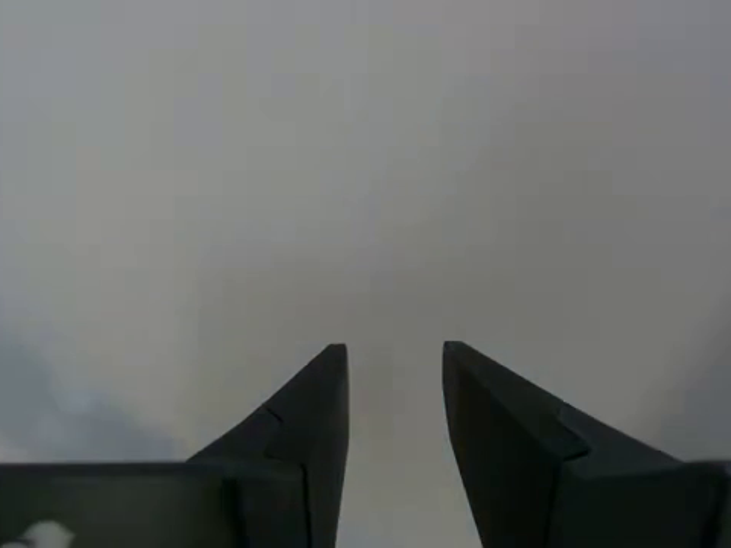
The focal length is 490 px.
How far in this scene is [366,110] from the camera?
0.408ft

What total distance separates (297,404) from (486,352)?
69 millimetres

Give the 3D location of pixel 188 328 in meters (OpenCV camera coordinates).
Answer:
(-0.051, 0.015, 0.138)

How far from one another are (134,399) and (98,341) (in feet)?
0.067

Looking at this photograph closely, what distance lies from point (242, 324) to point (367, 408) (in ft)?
0.136

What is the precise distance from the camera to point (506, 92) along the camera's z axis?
120 mm

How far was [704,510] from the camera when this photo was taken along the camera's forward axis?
0.038 metres

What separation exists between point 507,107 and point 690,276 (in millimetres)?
60

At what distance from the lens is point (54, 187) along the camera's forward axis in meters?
0.137

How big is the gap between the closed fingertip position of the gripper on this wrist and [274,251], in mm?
46

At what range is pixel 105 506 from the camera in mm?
35

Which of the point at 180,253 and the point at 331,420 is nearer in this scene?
the point at 331,420

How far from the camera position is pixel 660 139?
11.7 centimetres

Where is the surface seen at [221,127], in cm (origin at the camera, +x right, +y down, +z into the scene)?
(-3.8, -3.9, 12.9)

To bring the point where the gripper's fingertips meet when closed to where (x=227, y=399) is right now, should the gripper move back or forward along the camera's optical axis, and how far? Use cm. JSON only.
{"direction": "forward", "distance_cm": 3.0}

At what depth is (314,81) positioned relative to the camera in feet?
0.410

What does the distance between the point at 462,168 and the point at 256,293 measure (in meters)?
0.063

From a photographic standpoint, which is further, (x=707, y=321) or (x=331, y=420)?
(x=707, y=321)

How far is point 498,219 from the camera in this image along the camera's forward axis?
0.124 m

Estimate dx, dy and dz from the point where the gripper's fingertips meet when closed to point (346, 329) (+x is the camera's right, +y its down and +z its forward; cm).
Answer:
(-1.2, -0.5, 2.3)

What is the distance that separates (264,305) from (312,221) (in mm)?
27

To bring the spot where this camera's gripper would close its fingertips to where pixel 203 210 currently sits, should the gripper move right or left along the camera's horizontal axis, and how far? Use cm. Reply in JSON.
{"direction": "left", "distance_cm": 5.0}

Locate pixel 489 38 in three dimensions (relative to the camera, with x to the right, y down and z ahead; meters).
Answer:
(0.029, -0.056, 0.119)

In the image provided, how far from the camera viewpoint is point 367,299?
0.131 m
